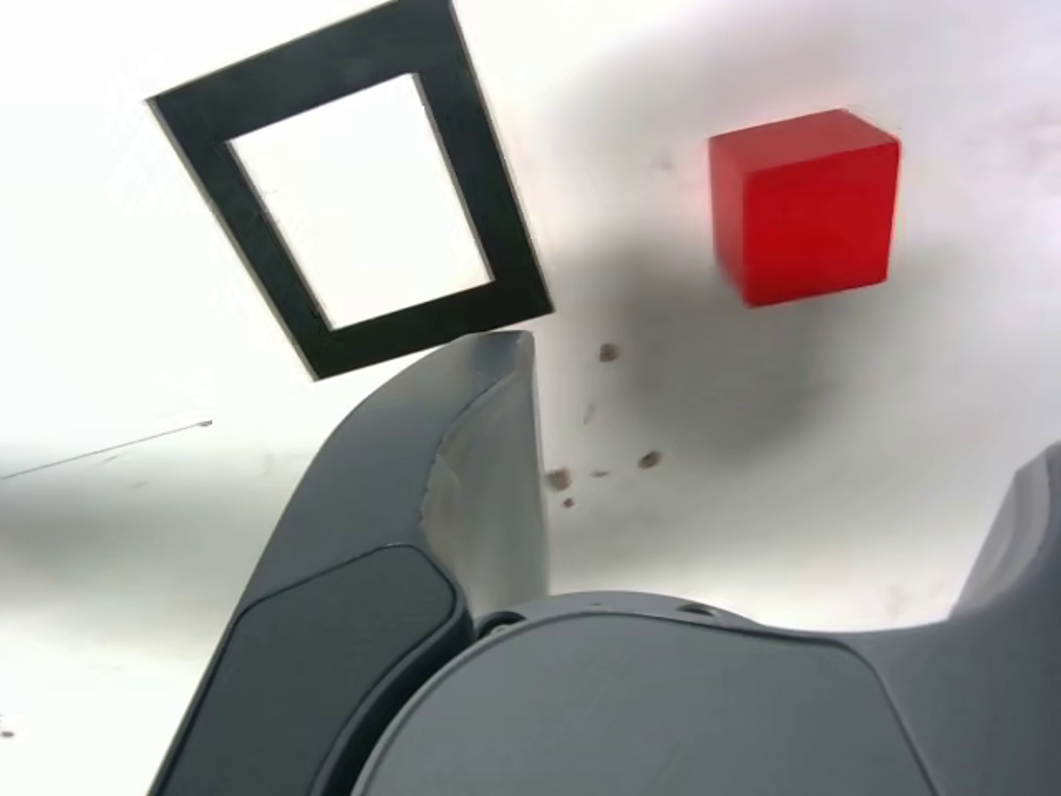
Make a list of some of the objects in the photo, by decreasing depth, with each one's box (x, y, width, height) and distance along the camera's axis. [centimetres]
black square frame: [148, 0, 404, 378]; 19.6 cm
red cube: [710, 109, 190, 198]; 16.9 cm

